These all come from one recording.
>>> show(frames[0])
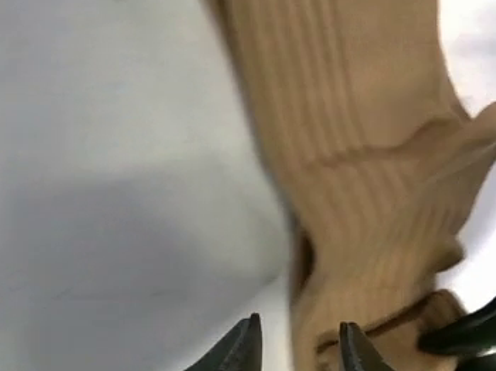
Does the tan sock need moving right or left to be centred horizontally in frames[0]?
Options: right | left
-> left
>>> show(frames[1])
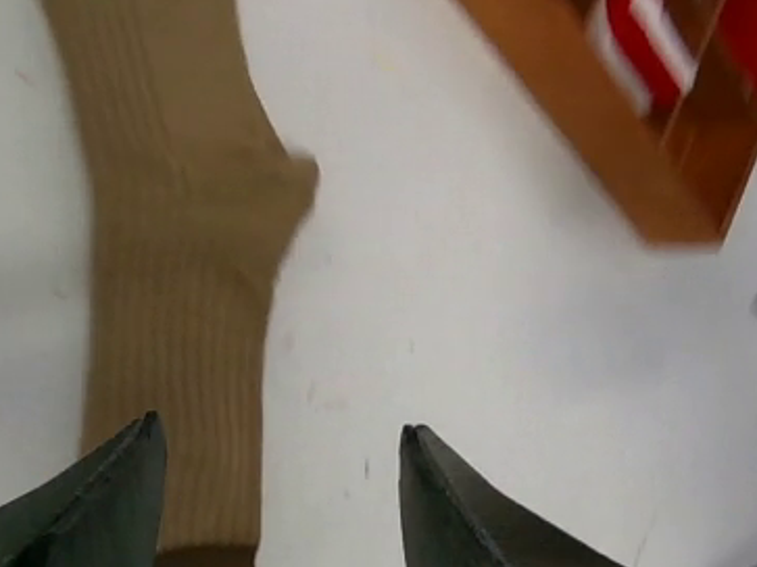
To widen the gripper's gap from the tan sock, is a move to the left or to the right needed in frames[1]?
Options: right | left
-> right
